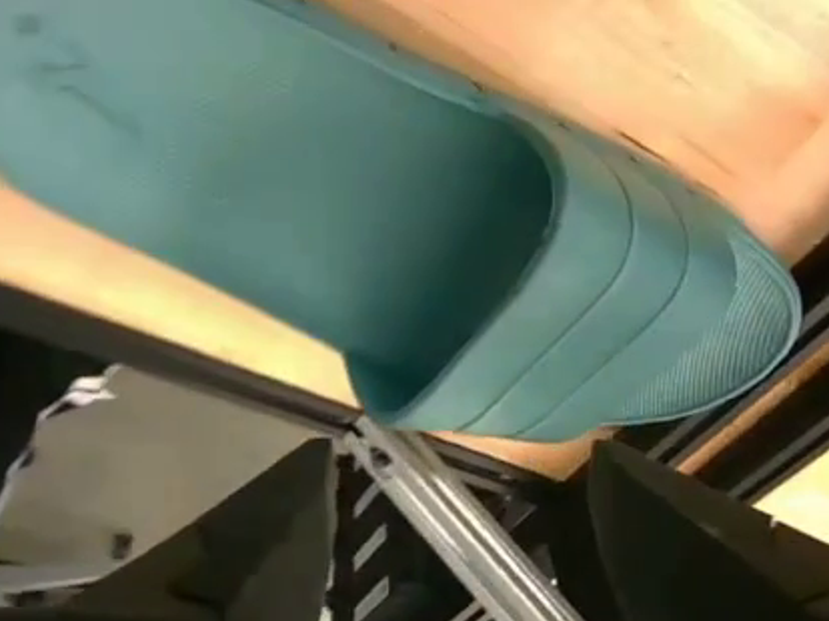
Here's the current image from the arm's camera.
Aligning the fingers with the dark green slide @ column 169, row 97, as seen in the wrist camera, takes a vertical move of 6 centimetres up.
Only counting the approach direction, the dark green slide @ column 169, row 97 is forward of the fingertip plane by 10 centimetres.
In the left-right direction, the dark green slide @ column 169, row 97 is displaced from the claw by 8 centimetres left.
